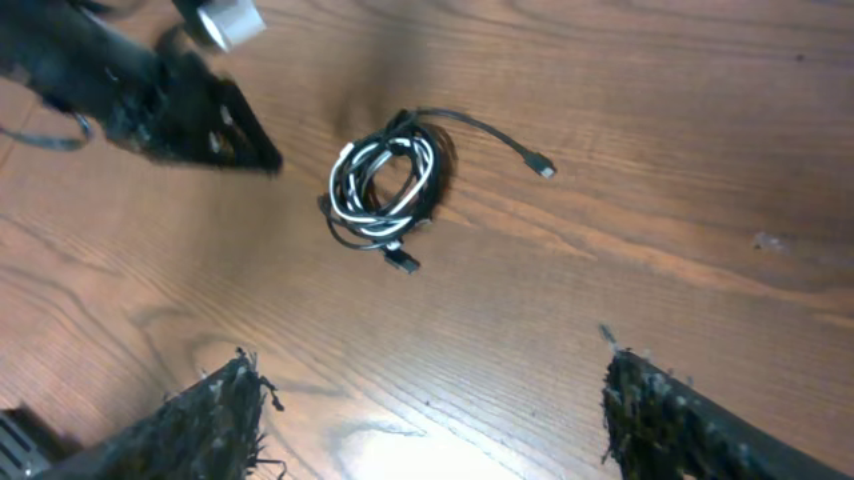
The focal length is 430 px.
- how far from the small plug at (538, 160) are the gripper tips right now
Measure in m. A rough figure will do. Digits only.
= 0.32
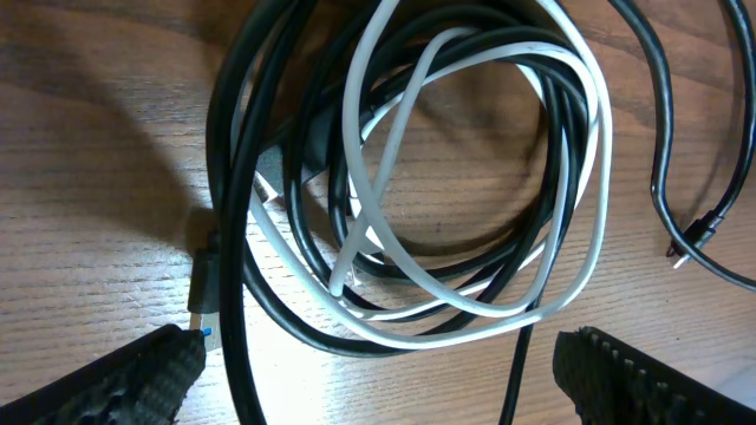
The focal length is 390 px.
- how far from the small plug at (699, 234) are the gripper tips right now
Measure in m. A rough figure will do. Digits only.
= 0.18
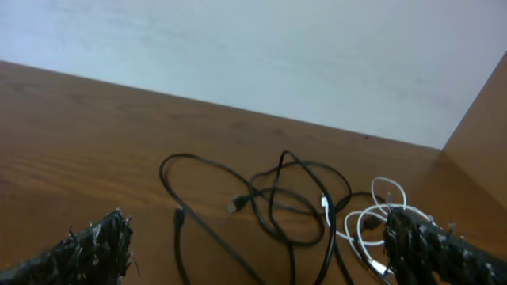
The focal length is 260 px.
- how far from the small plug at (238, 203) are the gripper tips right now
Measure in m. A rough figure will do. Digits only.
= 0.27
